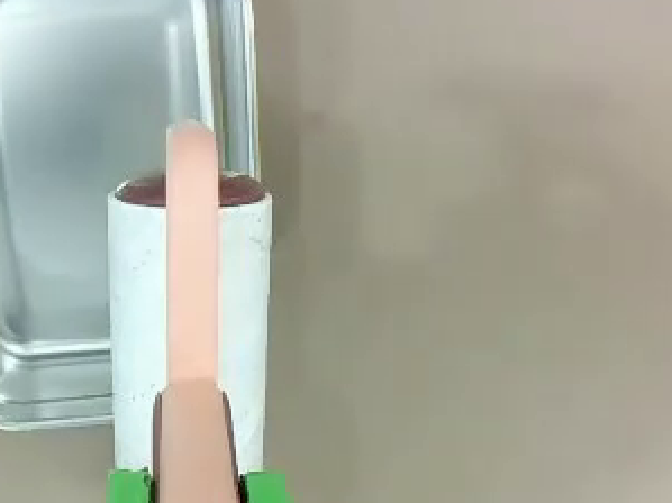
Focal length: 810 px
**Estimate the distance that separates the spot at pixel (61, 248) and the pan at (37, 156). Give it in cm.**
About 4.2 cm.

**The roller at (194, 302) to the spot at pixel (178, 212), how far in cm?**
About 1.9 cm.

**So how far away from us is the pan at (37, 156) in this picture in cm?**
About 32.7 cm.

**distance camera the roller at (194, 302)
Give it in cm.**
About 16.8 cm.

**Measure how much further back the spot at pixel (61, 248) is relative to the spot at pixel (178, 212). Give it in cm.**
About 17.1 cm.

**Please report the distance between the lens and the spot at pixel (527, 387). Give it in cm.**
About 42.4 cm.

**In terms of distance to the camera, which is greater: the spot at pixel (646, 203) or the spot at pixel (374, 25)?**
The spot at pixel (646, 203).

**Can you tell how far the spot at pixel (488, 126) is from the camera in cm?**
About 37.5 cm.

